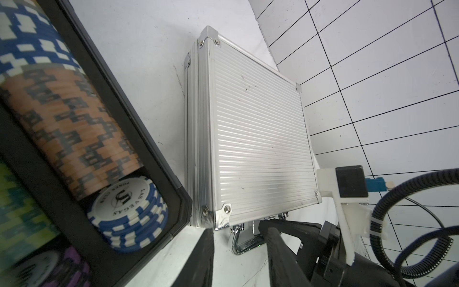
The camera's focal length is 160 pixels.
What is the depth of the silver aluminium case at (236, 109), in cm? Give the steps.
Physical size ≈ 19.9 cm
Edges: (223, 36), (257, 218)
Size in the image = √((257 − 223)² + (218 − 36)²) = 185 px
Depth = focal length × physical size / size in the image = 160 × 19.9 / 185 = 17.2 cm
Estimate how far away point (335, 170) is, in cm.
18.2
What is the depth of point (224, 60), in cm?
18.9
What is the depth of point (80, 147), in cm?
9.0
